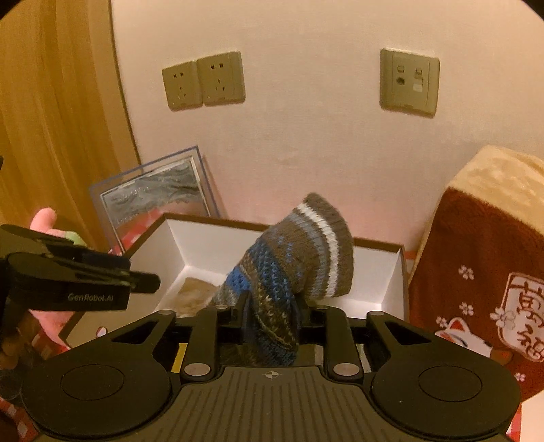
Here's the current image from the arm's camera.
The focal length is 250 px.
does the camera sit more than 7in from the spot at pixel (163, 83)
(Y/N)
Y
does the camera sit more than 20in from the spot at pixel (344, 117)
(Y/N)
N
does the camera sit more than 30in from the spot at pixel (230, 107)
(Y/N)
N
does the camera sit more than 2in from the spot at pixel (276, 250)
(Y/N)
Y
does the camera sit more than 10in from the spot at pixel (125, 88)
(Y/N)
Y
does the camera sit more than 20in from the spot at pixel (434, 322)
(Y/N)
N
